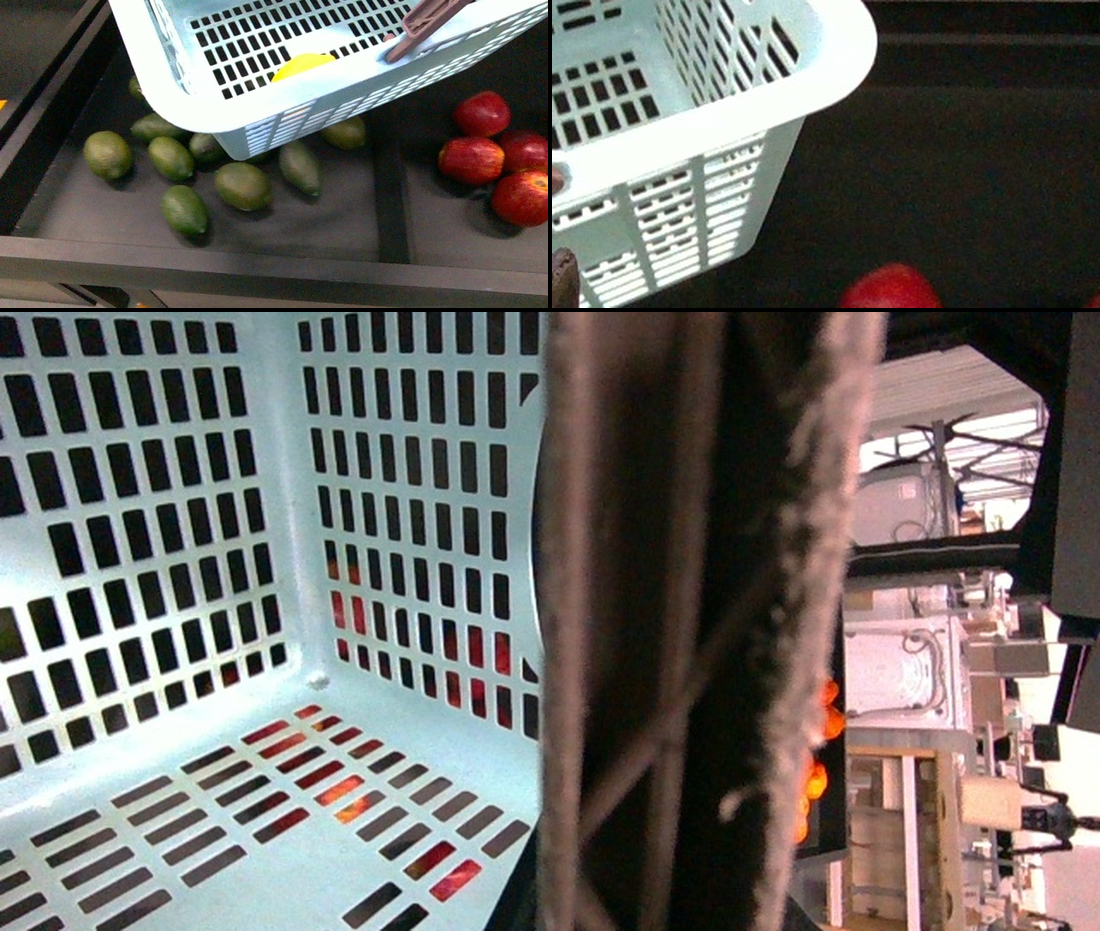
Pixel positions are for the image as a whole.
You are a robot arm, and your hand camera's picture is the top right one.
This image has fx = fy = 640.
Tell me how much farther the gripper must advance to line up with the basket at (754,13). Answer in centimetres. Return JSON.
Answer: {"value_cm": 20.6}
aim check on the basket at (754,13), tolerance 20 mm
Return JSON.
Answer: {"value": false}
